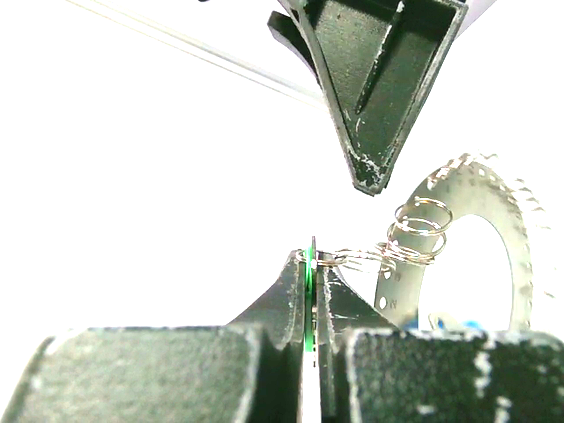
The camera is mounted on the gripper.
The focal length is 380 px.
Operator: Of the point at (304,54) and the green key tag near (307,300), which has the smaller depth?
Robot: the green key tag near (307,300)
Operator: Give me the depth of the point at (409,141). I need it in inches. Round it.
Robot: 28 inches
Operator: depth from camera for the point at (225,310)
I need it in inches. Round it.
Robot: 27 inches
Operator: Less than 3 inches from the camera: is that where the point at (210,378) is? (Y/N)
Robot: Y
